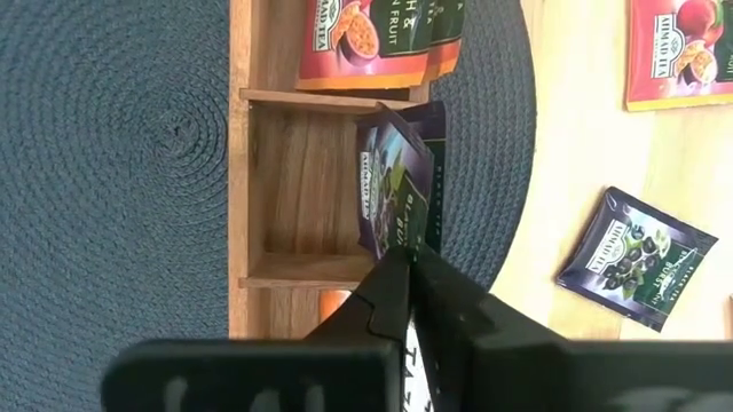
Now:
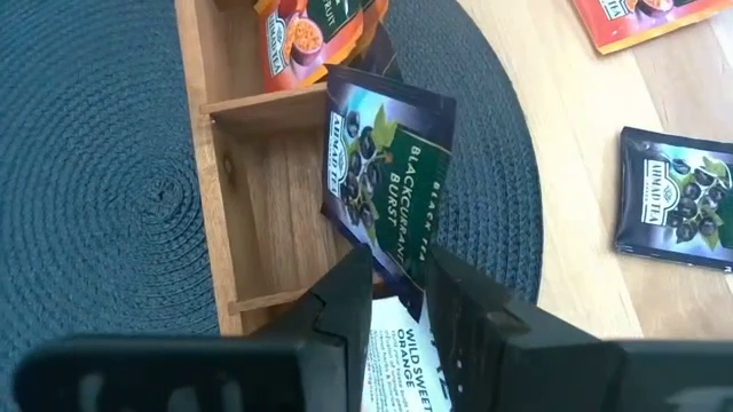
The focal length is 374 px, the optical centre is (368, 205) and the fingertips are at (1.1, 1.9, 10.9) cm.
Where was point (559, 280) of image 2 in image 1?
[503, 294]
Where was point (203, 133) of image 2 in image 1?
[239, 118]
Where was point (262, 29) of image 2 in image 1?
out of view
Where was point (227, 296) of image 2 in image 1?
[239, 272]
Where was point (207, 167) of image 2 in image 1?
[238, 155]
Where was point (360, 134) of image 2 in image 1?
[385, 173]
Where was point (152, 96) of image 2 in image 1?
[178, 16]
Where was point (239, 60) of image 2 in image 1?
[282, 7]
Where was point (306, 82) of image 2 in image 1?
[348, 82]
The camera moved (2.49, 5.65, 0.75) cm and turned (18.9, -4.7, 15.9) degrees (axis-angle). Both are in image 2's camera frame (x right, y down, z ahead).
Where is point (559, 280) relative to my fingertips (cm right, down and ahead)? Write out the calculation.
Match in image 1: (503, 294)
Lens distortion: small
With the camera's turn undone = (503, 294) rotated by (-18.9, 4.7, -15.9) degrees = (601, 390)
Parallax in y = 390 − 280 = 110 px
Pixels from centre = 390 − 205 = 185 px
Depth = (focal length × move down − pixels from centre × move ahead) ÷ parallax = (374 × 5.65 − 185 × 0.75) ÷ 110 = (2113.1 − 138.75) ÷ 110 = 1974.35 ÷ 110 = 17.9 cm
Right of the camera = (x − centre x) × depth ÷ focal length = (559 − 368) × 17.9 ÷ 374 = 9.1 cm
Down from the camera = (y − centre y) × depth ÷ focal length = (280 − 205) × 17.9 ÷ 374 = 3.6 cm
From the fingertips = (right, down, depth) − fingertips = (9.1, 3.6, 17.9) − (1.1, 1.9, 10.9) = (8.0, 1.7, 7.0) cm
Between the fingers? no
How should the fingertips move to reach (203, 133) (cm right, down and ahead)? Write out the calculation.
Match in image 1: (239, 118)
Lens distortion: small
With the camera's turn undone = (239, 118) rotated by (-18.9, 4.7, -15.9) degrees = (272, 275)
Parallax in y = 275 − 133 = 142 px
Pixels from centre = 275 − 205 = 70 px
Depth = (focal length × move down − pixels from centre × move ahead) ÷ parallax = (374 × 5.65 − 70 × 0.75) ÷ 142 = (2113.1 − 52.5) ÷ 142 = 2060.6 ÷ 142 = 14.5 cm
Right of the camera = (x − centre x) × depth ÷ focal length = (203 − 368) × 14.5 ÷ 374 = -6.4 cm
Down from the camera = (y − centre y) × depth ÷ focal length = (133 − 205) × 14.5 ÷ 374 = -2.8 cm
From the fingertips = (right, down, depth) − fingertips = (-6.4, -2.8, 14.5) − (1.1, 1.9, 10.9) = (-7.5, -4.7, 3.6) cm
Between the fingers? no
